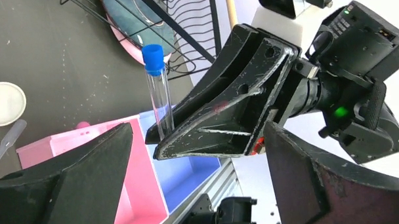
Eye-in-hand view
* **the tube located at <159, 91> left or right of hand:** Left.
